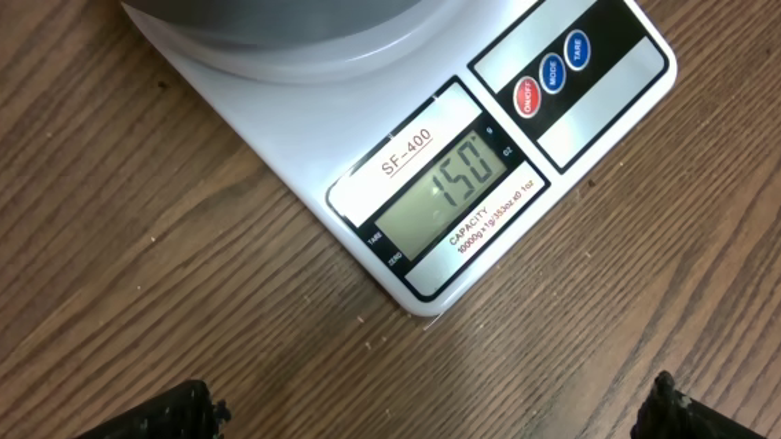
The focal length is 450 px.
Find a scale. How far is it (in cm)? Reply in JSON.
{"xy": [431, 123], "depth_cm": 16.6}
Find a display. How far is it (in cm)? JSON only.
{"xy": [465, 172], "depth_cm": 16.8}
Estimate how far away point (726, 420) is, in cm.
7.7
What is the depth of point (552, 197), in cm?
17.4
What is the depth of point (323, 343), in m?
0.18
